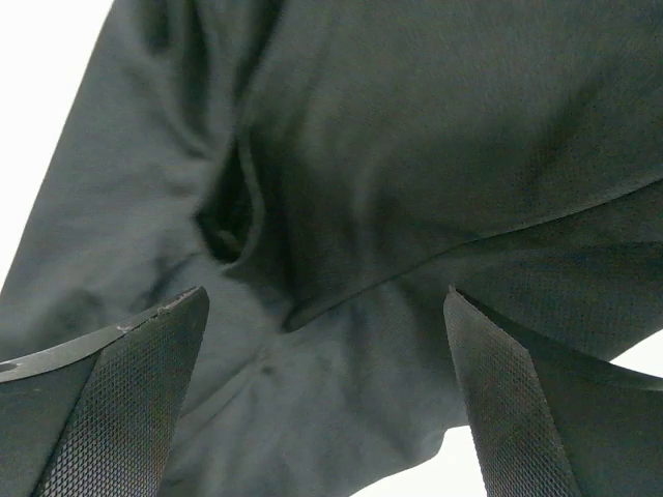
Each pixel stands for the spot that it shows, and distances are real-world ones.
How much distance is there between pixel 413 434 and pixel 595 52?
158 mm

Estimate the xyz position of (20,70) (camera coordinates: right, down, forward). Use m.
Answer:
(-0.159, -0.087, 0.199)

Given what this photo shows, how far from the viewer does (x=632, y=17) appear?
113 millimetres

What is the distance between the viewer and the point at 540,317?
0.13m

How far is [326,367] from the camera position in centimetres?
19.3

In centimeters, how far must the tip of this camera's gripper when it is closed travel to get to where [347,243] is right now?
3.0

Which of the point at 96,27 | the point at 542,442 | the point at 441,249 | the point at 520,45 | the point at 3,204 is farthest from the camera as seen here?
the point at 3,204

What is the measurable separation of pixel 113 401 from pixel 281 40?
13.0 centimetres

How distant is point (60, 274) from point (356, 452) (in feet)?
0.63

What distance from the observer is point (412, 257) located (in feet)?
0.53

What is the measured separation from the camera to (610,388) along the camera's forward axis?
6.3 centimetres

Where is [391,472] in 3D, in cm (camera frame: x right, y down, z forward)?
(2.4, 10.9, 19.4)

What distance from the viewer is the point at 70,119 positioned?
0.20 m

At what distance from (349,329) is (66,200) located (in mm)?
163

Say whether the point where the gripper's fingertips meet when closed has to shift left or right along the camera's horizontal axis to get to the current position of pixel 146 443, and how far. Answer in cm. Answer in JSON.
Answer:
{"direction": "left", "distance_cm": 4.5}

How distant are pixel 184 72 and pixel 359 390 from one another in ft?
0.52

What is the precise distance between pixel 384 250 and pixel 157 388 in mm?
94

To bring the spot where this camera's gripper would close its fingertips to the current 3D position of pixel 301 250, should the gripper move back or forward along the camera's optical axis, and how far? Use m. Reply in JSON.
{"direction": "forward", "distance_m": 0.032}

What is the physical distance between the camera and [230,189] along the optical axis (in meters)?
0.19

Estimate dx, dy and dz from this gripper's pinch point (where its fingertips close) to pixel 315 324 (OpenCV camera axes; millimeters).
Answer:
(-6, 18, 40)

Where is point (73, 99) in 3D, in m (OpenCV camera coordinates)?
(-0.129, -0.070, 0.194)

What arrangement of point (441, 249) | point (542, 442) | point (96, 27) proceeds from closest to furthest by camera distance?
1. point (542, 442)
2. point (441, 249)
3. point (96, 27)

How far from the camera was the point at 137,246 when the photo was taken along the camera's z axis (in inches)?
8.24

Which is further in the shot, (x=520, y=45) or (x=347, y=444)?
(x=347, y=444)

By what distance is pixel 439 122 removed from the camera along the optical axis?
5.44 inches
